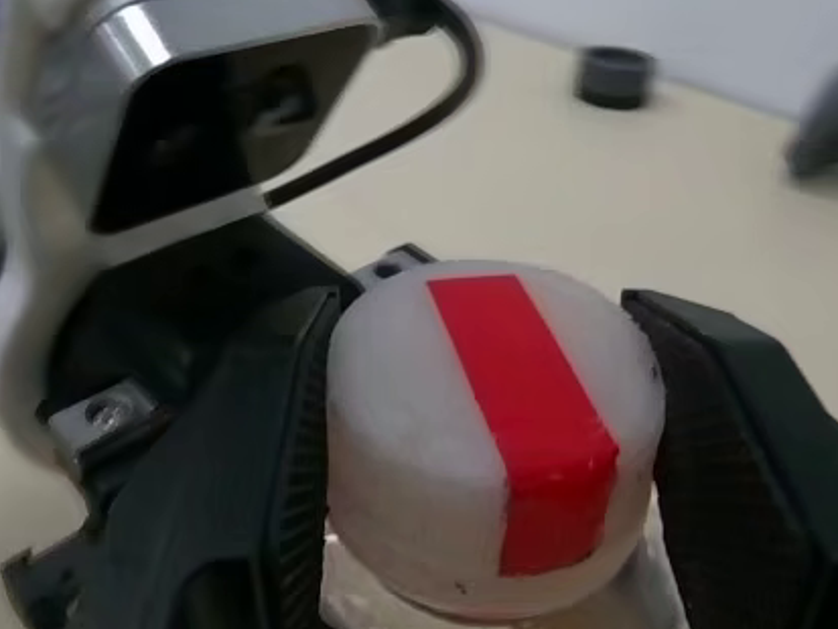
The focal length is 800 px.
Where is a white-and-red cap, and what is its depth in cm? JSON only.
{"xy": [492, 431], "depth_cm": 7.7}
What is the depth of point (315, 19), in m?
0.111
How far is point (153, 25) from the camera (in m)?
0.099
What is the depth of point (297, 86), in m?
0.121
